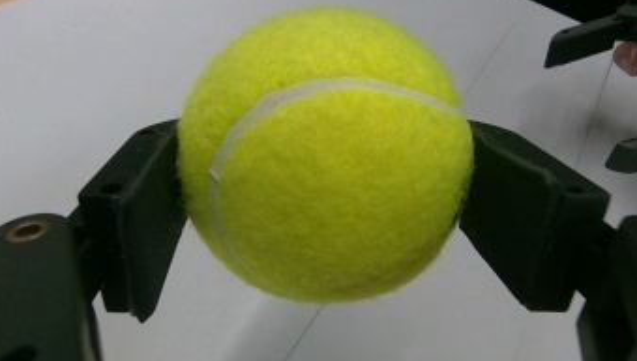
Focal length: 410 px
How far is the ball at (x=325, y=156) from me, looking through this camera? Roughly 3.0 in from the viewpoint.
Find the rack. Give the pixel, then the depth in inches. I don't see any rack in this image.
